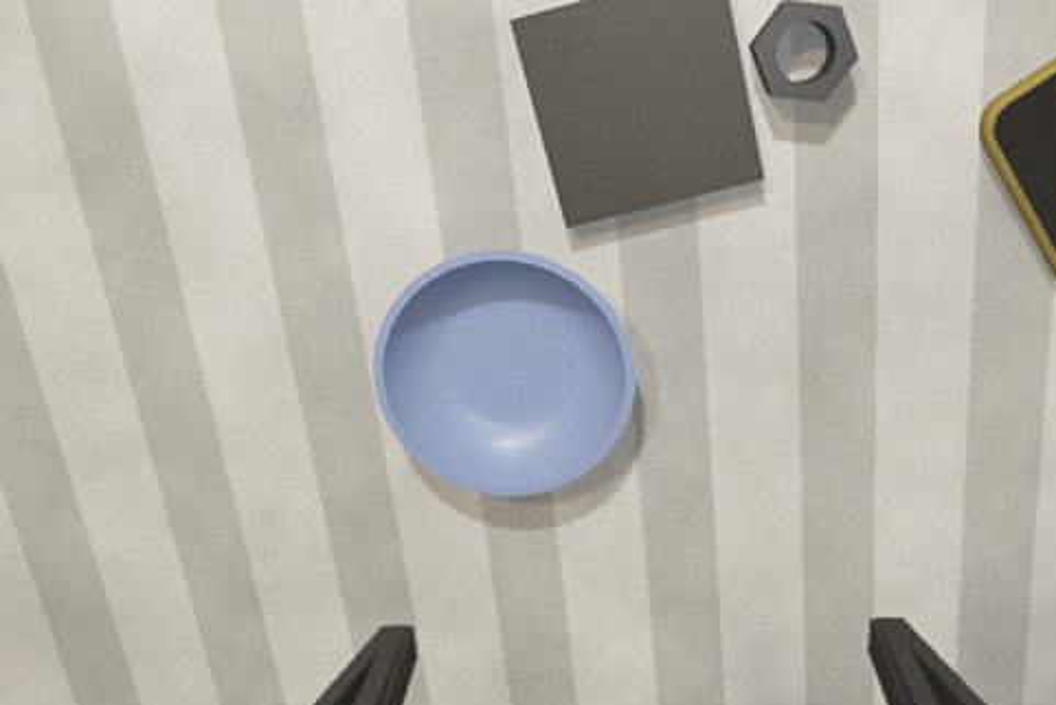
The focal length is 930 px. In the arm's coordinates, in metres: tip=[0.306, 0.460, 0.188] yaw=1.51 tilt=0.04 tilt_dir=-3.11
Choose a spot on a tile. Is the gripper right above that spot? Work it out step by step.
Tile: at (639, 95)
Where the gripper would land: (635, 304)
Error right in the image ≈ 0.002 m
Error up in the image ≈ 0.064 m
Image right, in the arm's axes = (cos(yaw), sin(yaw)) = (cos(1.51), sin(1.51)) = (0.061, 0.998)
Image up, in the arm's axes = (-sin(yaw), cos(yaw)) = (-0.998, 0.061)
Move = error right × image right + error up × image up = 0.002 × (0.061, 0.998) + 0.064 × (-0.998, 0.061) = (-0.064, 0.006) m
New position = tip + move = (0.306, 0.460) + (-0.064, 0.006) = (0.242, 0.466) m
Distance to move = √((-0.064)² + 0.006²) = 0.064 m
Lined up (within 0.02 m)? 0.064 ≥ 0.02, so no
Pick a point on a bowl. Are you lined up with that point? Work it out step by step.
Bowl: at (503, 372)
Where the gripper would land: (635, 304)
Error right in the image ≈ -0.044 m
Error up in the image ≈ -0.021 m
Image right, in the arm's axes = (cos(yaw), sin(yaw)) = (cos(1.51), sin(1.51)) = (0.061, 0.998)
Image up, in the arm's axes = (-sin(yaw), cos(yaw)) = (-0.998, 0.061)
Move = error right × image right + error up × image up = -0.044 × (0.061, 0.998) + (-0.021) × (-0.998, 0.061) = (0.018, -0.045) m
New position = tip + move = (0.306, 0.460) + (0.018, -0.045) = (0.324, 0.415) m
Distance to move = √(0.018² + (-0.045)²) = 0.048 m
Lined up (within 0.02 m)? 0.048 ≥ 0.02, so no
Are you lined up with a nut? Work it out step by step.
Nut: at (833, 62)
Where the gripper would land: (635, 304)
Error right in the image ≈ 0.056 m
Error up in the image ≈ 0.073 m
Image right, in the arm's axes = (cos(yaw), sin(yaw)) = (cos(1.51), sin(1.51)) = (0.061, 0.998)
Image up, in the arm's axes = (-sin(yaw), cos(yaw)) = (-0.998, 0.061)
Move = error right × image right + error up × image up = 0.056 × (0.061, 0.998) + 0.073 × (-0.998, 0.061) = (-0.069, 0.060) m
New position = tip + move = (0.306, 0.460) + (-0.069, 0.060) = (0.237, 0.520) m
Distance to move = √((-0.069)² + 0.060²) = 0.091 m
Lined up (within 0.02 m)? 0.091 ≥ 0.02, so no
